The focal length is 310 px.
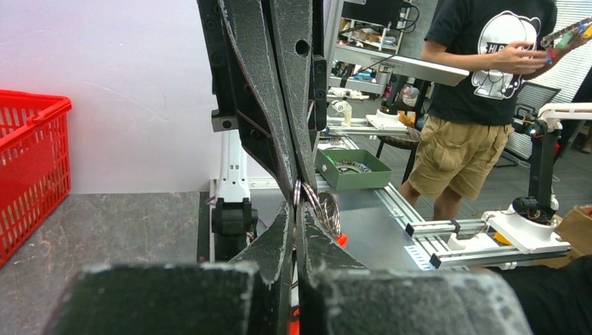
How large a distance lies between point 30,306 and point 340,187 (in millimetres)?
745

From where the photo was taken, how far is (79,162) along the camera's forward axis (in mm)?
790

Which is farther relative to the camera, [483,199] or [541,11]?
[483,199]

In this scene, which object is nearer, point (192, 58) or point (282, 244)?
point (282, 244)

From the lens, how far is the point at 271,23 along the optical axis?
0.159 meters

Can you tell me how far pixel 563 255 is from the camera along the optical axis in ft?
2.636

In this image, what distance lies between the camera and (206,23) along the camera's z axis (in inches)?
6.60

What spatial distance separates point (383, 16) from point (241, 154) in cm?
62.1

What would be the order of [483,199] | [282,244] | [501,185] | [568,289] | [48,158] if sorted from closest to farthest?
1. [282,244]
2. [48,158]
3. [568,289]
4. [483,199]
5. [501,185]

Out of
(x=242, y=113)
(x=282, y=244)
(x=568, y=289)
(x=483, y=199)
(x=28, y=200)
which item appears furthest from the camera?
(x=483, y=199)

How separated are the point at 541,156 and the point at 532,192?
0.325 feet

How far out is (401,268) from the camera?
0.700 metres

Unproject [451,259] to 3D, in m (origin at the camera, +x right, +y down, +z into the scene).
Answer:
(0.362, 0.214, 0.711)

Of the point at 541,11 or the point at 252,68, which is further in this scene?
the point at 541,11

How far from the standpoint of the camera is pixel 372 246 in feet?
2.473

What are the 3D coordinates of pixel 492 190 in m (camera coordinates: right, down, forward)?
(1.871, 0.221, 2.891)

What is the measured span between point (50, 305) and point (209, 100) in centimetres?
52.7

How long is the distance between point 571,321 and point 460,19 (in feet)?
3.092

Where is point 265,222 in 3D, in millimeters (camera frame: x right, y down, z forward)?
(-77, 142, 790)

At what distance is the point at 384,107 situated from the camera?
1.498 metres

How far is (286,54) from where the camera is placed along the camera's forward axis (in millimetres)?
158

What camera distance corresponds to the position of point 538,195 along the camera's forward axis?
0.772 metres

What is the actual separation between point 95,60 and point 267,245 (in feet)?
2.626
